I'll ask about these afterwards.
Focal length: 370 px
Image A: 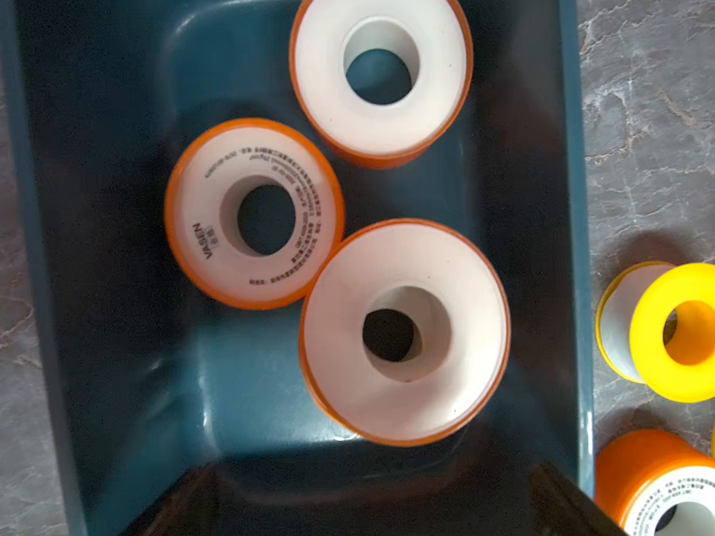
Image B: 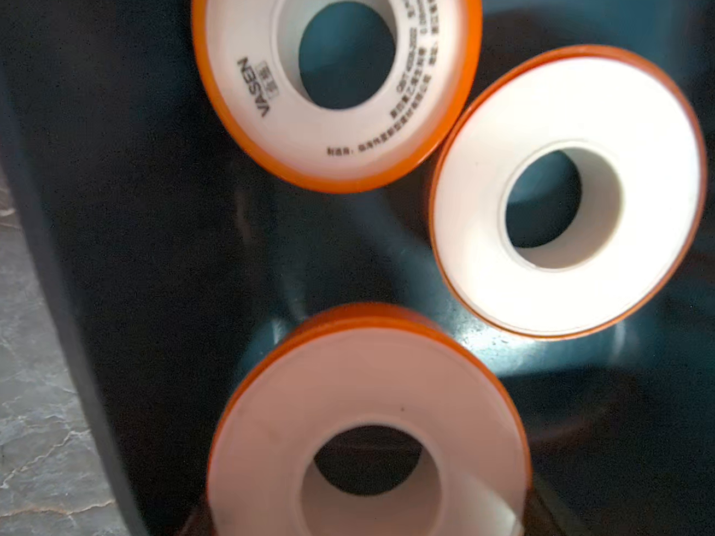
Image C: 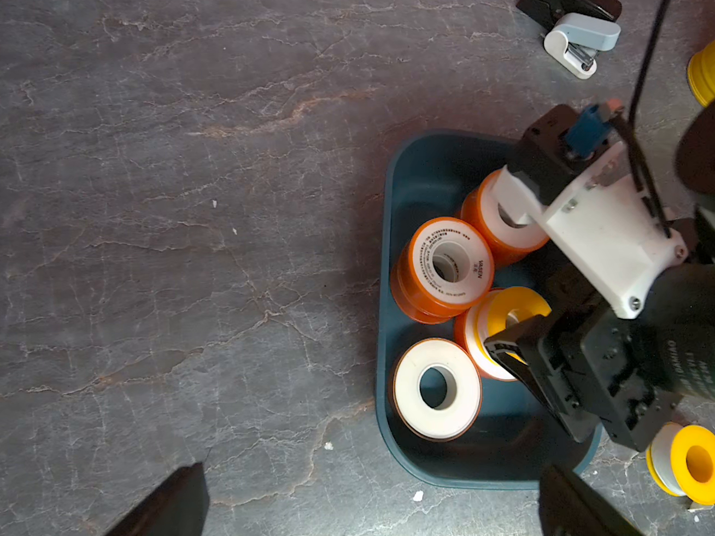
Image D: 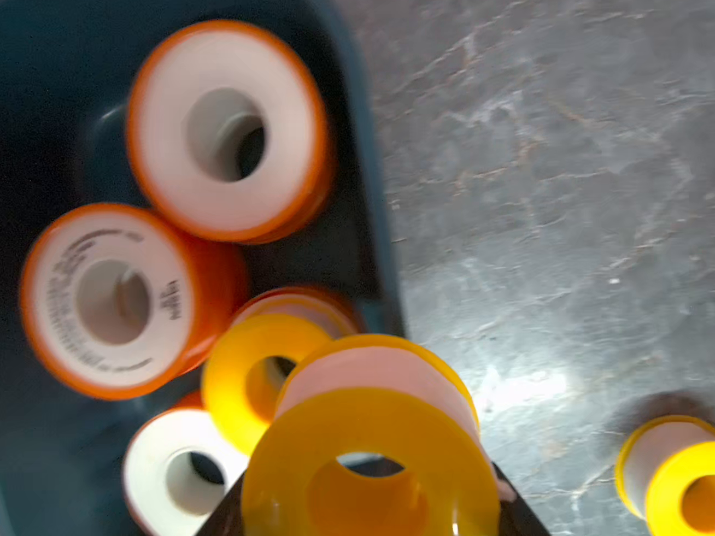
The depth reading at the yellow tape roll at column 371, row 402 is 7 cm.
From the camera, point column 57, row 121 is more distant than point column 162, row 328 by 3 cm.
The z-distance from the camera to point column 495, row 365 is 19 cm.
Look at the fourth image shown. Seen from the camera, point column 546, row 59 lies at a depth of 17 cm.
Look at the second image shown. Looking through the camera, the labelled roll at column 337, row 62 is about 11 cm away.
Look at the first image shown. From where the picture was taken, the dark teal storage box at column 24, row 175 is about 11 cm away.
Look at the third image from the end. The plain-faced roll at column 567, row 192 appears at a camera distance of 12 cm.
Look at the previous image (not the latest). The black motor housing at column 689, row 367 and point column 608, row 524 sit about 12 cm from each other.
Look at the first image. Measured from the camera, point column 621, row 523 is 16 cm away.
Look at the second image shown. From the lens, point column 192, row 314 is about 11 cm away.
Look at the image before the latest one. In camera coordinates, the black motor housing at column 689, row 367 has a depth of 15 cm.
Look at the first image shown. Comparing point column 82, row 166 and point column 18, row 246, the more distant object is point column 18, row 246.
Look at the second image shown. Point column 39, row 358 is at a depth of 16 cm.
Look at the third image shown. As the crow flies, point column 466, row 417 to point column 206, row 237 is 25 cm.
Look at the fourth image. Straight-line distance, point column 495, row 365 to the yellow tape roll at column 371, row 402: 14 cm.
